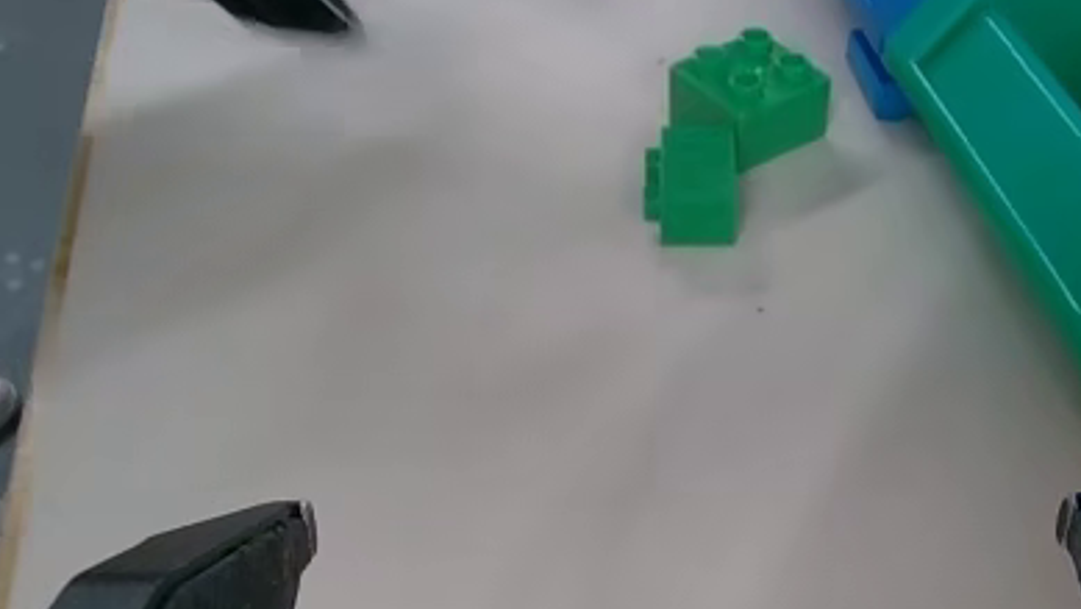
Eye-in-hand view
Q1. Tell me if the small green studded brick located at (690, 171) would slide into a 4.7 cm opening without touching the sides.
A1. yes

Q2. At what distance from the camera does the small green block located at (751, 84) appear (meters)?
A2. I'd estimate 0.301 m.

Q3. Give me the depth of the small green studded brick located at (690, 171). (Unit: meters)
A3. I'd estimate 0.285 m.

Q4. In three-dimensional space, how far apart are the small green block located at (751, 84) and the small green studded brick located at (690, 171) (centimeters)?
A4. Best guess: 3.7 cm.

